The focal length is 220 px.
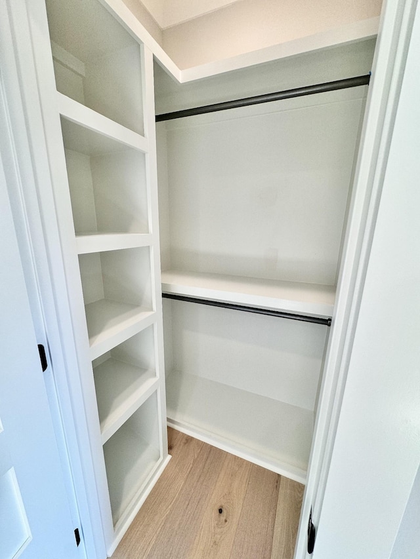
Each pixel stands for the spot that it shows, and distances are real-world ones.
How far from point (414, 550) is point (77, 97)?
1673 mm

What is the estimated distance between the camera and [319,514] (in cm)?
67

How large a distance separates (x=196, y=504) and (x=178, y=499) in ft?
0.31

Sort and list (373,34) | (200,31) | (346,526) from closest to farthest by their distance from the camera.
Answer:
(346,526) → (373,34) → (200,31)

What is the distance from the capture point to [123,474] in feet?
3.80

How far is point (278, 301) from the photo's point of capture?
101 centimetres

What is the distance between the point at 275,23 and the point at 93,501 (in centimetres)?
227

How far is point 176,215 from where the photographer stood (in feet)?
5.19

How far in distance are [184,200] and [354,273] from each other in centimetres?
124

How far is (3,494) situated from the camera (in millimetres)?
546

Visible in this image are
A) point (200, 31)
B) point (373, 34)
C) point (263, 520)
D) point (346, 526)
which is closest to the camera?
point (346, 526)

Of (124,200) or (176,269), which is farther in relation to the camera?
(176,269)

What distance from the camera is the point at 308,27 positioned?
1053mm

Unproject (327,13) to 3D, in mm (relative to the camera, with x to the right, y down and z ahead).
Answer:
(547, -1243, 1016)

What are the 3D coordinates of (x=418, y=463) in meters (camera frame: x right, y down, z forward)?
(0.38, 0.33, 0.39)

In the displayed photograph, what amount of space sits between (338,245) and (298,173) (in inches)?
18.5

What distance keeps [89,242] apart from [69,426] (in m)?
0.61

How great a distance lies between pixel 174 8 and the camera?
123 cm

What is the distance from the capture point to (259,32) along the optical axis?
113cm

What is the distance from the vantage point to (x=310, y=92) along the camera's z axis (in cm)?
84

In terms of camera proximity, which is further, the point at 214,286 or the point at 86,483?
the point at 214,286

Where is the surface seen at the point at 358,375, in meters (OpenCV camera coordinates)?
(0.34, 0.22, 0.50)

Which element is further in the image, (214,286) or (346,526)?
(214,286)
